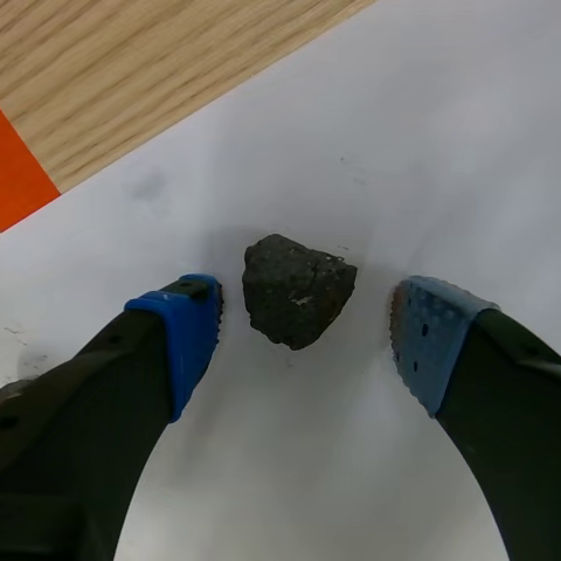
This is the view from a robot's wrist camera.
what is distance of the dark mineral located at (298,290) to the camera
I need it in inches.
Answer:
The dark mineral located at (298,290) sits about 3.9 inches away.
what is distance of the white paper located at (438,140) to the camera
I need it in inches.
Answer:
The white paper located at (438,140) sits about 3.9 inches away.
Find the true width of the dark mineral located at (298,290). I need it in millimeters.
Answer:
Something like 24 millimeters.
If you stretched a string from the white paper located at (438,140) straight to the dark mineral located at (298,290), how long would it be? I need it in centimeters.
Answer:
I get 4.5 centimeters.
